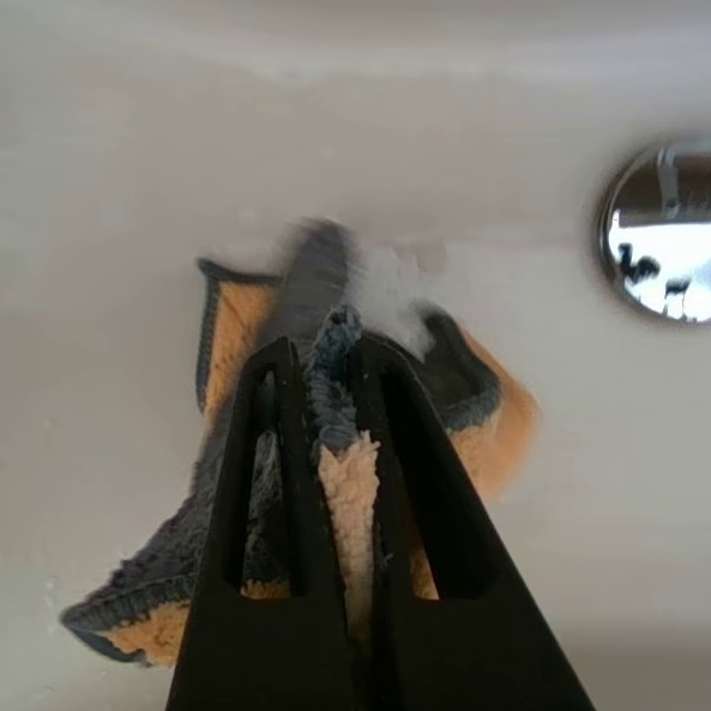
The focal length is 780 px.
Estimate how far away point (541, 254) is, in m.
0.29
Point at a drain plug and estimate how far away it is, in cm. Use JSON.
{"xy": [698, 229], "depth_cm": 28.5}
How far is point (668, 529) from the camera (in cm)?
29.4
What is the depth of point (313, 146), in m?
0.30
